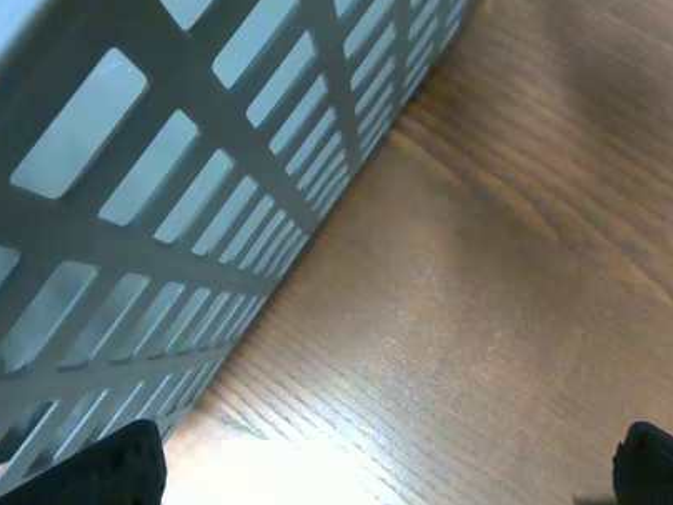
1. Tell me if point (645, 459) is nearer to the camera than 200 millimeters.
yes
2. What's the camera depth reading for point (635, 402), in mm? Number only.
277
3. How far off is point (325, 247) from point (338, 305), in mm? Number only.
35
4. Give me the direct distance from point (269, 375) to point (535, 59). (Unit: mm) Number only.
246
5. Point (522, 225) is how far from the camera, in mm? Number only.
303
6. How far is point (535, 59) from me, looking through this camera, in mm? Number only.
319
